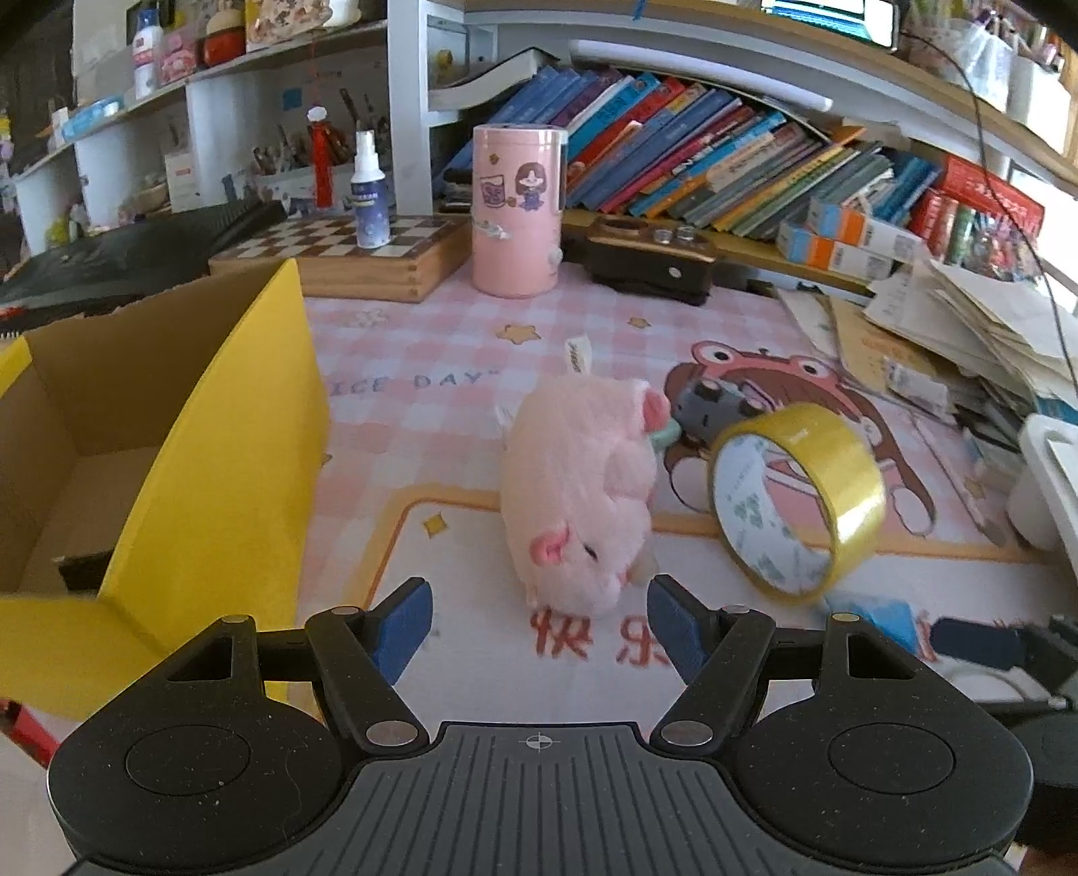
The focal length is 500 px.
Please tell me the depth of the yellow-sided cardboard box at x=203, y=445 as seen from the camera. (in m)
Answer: About 0.139 meters
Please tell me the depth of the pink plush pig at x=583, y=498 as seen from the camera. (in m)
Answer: About 0.198 meters
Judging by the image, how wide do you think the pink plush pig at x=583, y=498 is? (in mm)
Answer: About 67 millimeters
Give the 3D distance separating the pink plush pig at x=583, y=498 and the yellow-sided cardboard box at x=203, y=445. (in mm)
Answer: About 142 millimeters
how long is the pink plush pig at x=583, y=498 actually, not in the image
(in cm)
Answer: About 10.3 centimeters
